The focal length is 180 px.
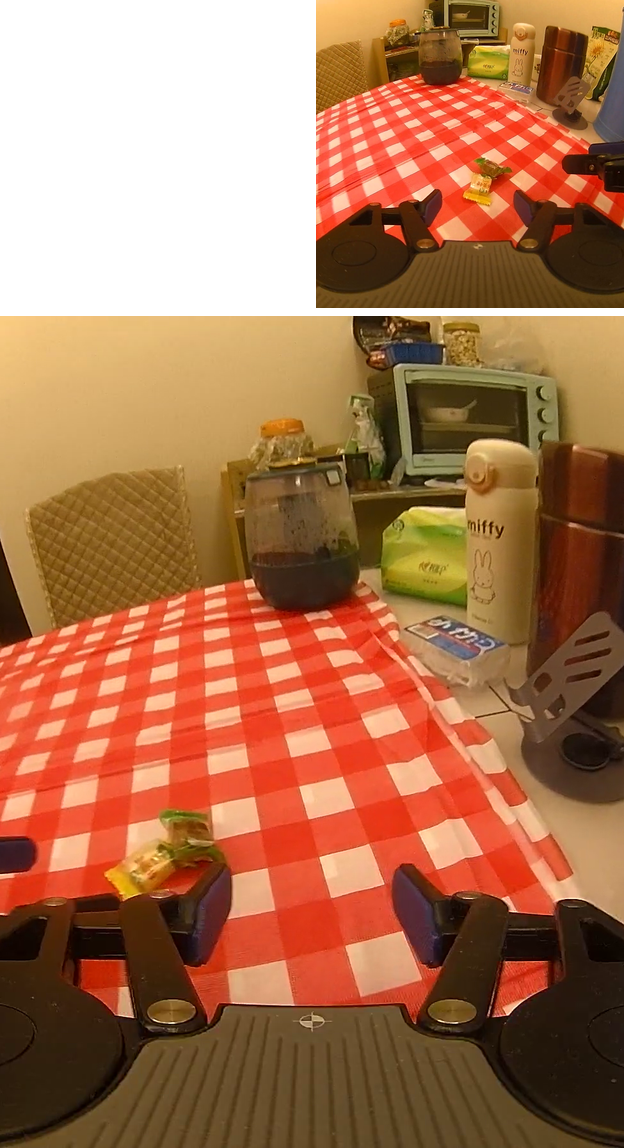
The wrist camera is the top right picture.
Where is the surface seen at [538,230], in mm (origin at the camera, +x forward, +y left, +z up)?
(67, -29, -34)

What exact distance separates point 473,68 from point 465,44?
2.256ft

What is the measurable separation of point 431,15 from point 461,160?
3.863 ft

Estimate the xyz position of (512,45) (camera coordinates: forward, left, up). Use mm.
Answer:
(389, -109, 282)

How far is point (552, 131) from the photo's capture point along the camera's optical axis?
0.988 feet

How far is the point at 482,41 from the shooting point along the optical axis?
3.397 feet

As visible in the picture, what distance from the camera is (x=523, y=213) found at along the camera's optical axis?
11.1 centimetres

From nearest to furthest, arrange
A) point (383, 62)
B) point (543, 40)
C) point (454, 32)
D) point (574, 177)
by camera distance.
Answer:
point (574, 177)
point (454, 32)
point (383, 62)
point (543, 40)

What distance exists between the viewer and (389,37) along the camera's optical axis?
84.6 centimetres

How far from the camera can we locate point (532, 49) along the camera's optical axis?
38.0 centimetres

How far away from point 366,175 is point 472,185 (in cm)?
15.3

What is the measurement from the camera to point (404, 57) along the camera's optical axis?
1.113 m

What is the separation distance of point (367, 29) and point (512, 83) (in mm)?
1142

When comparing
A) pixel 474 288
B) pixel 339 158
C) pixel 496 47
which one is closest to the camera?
pixel 474 288

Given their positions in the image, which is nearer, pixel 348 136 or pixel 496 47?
pixel 348 136

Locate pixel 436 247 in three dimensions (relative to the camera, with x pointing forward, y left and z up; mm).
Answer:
(60, 13, -36)

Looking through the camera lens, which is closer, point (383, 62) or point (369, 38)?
point (383, 62)

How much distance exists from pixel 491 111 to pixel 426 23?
1062 mm

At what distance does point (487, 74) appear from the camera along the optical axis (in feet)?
1.676

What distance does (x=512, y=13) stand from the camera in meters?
0.931

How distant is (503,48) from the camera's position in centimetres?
48.2

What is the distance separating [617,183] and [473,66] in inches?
20.55

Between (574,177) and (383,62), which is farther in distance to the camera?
(383,62)
